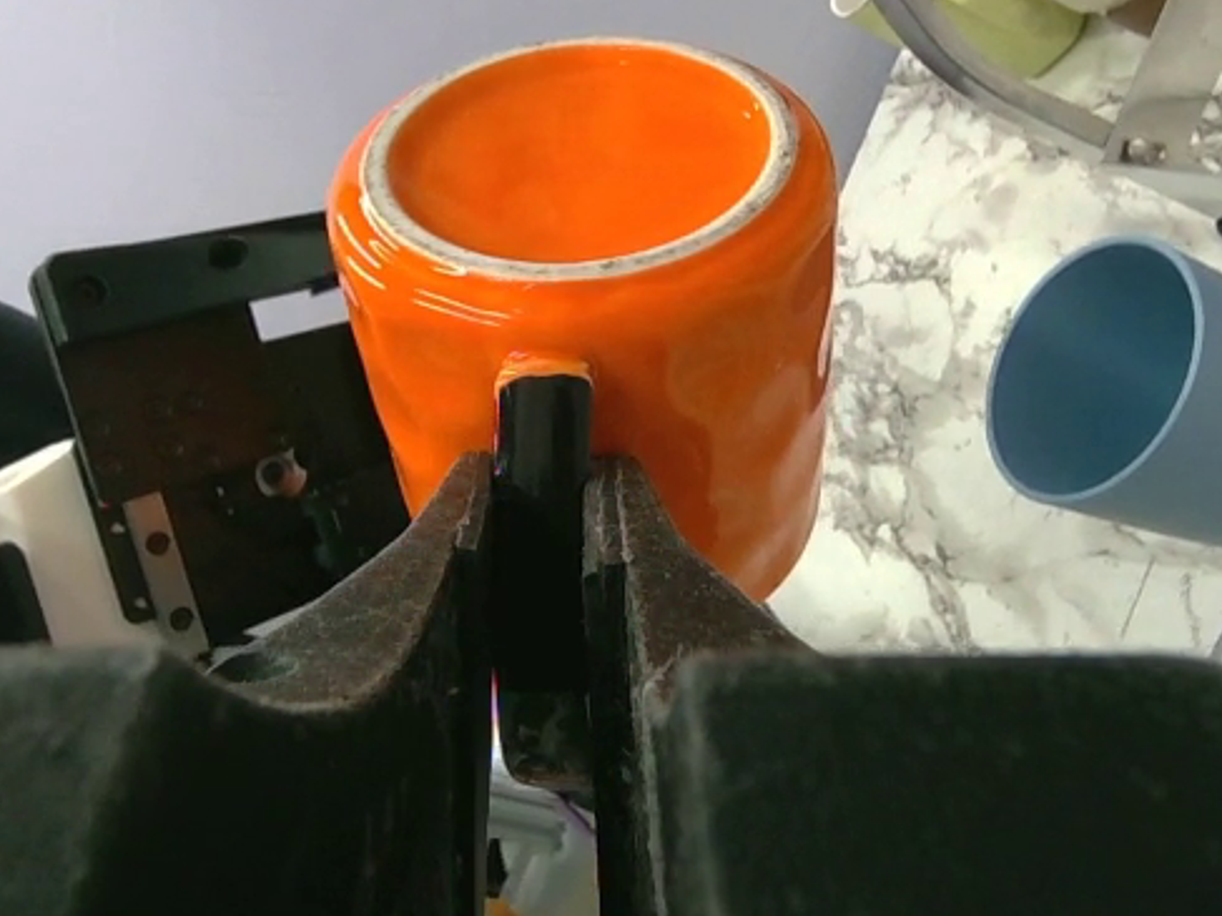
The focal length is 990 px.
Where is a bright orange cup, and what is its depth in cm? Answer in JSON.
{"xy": [603, 209], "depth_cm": 15.6}
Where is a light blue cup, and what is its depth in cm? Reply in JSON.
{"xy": [1168, 435], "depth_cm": 23.8}
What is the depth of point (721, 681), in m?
0.034
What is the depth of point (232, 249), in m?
0.242
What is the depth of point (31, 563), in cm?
23.2
